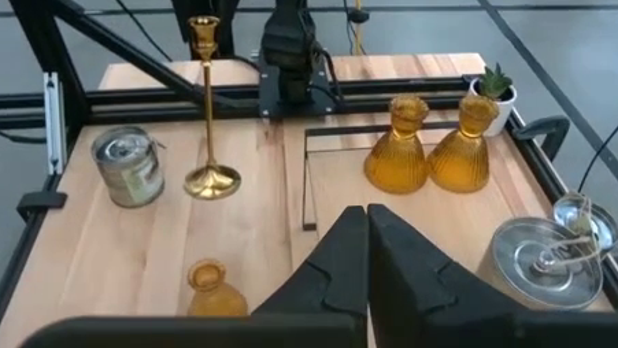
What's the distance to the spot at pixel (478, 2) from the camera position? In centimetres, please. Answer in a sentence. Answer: From the lens, the spot at pixel (478, 2) is about 296.8 centimetres away.
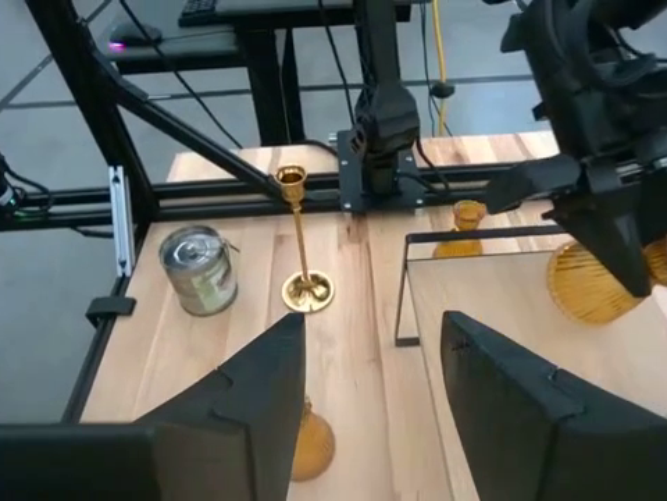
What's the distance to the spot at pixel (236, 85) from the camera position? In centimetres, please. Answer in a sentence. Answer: From the lens, the spot at pixel (236, 85) is about 278.5 centimetres away.
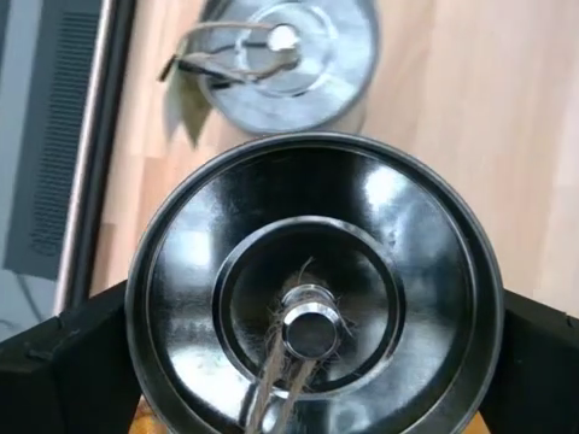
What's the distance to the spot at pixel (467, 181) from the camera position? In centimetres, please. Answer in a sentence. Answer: From the lens, the spot at pixel (467, 181) is about 37.3 centimetres away.
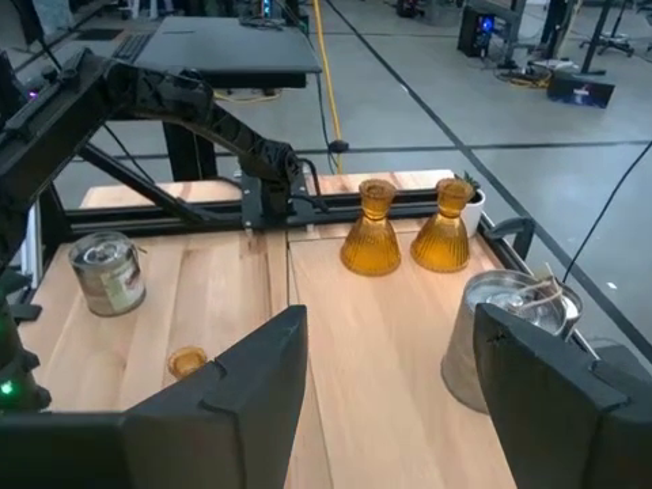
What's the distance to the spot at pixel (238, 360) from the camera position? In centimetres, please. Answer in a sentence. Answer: From the lens, the spot at pixel (238, 360) is about 7.4 centimetres away.
